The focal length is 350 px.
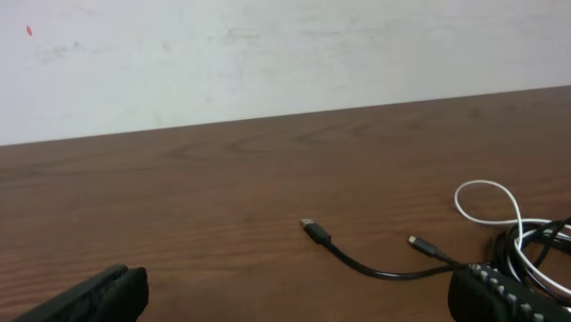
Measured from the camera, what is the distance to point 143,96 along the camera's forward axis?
22.01 inches

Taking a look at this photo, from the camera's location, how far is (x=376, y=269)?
1.036 feet

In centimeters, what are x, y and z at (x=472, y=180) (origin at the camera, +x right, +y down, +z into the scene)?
(24.5, 2.5, 43.7)

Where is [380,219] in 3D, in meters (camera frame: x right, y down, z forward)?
(0.105, 0.064, 0.376)

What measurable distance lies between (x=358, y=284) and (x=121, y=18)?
47.8cm

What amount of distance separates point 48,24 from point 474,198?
60.9cm

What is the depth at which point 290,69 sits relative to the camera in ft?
1.937

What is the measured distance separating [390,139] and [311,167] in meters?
0.153

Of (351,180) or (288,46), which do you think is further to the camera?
(288,46)

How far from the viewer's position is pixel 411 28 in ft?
1.977

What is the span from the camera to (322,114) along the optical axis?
0.630m

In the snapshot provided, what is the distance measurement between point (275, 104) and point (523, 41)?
521 mm

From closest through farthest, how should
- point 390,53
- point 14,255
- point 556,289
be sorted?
point 556,289
point 14,255
point 390,53

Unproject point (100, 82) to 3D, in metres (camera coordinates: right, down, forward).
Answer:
(-0.281, -0.120, 0.536)

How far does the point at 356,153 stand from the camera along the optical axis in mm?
502

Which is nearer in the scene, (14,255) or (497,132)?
(14,255)

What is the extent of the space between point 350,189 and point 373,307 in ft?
0.552

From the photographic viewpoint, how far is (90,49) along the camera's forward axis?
513mm

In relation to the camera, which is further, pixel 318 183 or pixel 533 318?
pixel 318 183

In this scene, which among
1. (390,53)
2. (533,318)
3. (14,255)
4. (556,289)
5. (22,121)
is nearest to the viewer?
(533,318)

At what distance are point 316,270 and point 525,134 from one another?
455mm

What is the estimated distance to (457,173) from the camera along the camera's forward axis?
0.450m

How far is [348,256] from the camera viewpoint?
0.331 metres
